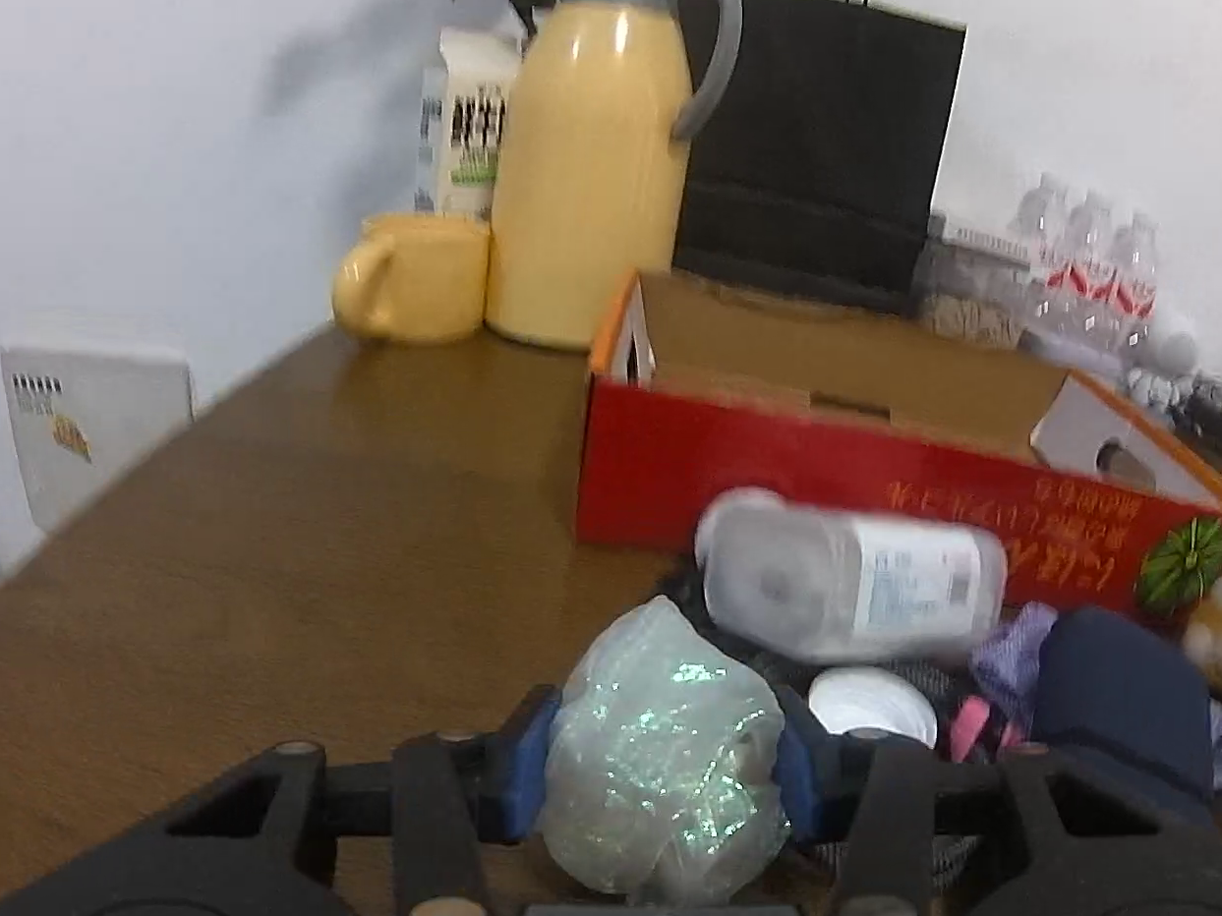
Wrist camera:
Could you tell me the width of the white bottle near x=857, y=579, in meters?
0.043 m
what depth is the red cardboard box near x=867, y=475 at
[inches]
10.6 in
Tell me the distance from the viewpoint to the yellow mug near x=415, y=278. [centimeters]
45.8 cm
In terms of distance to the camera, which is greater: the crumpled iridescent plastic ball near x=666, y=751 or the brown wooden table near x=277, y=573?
The brown wooden table
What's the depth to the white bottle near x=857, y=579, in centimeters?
19.4 cm
